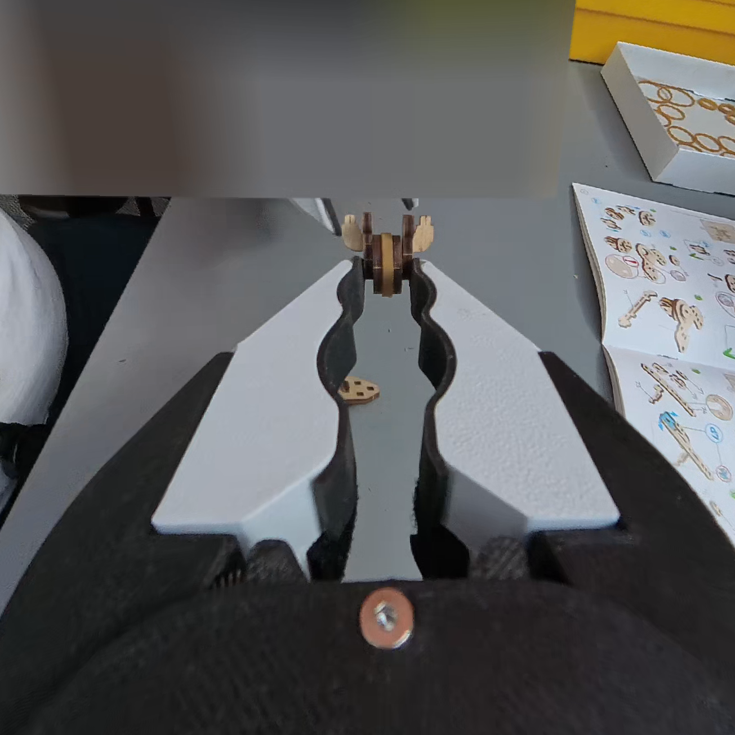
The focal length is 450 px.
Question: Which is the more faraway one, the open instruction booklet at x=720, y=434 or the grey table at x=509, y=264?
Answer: grey table

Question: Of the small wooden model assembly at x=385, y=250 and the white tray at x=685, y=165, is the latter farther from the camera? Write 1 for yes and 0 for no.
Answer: 1

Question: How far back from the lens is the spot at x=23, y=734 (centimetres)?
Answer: 5.0

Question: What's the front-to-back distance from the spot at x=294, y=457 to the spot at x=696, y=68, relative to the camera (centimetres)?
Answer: 34.1

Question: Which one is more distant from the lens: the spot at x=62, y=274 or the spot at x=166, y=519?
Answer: spot at x=62, y=274

